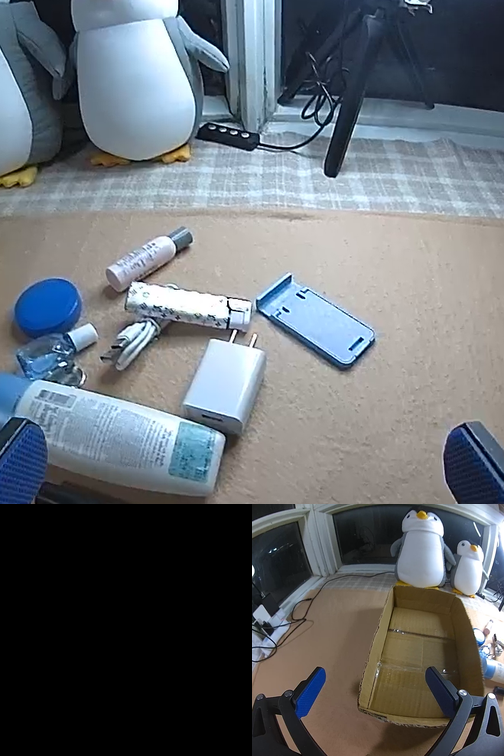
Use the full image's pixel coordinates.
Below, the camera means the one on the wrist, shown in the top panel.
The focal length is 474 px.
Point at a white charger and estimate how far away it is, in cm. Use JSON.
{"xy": [224, 387], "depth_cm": 25.3}
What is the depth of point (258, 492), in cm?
23.1
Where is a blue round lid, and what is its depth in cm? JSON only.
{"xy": [48, 307], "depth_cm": 31.1}
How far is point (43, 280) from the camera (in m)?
0.329
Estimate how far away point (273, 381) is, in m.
0.281
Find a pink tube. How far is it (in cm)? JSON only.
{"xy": [148, 257], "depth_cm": 33.8}
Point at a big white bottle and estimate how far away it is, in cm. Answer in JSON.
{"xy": [104, 437], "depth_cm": 22.7}
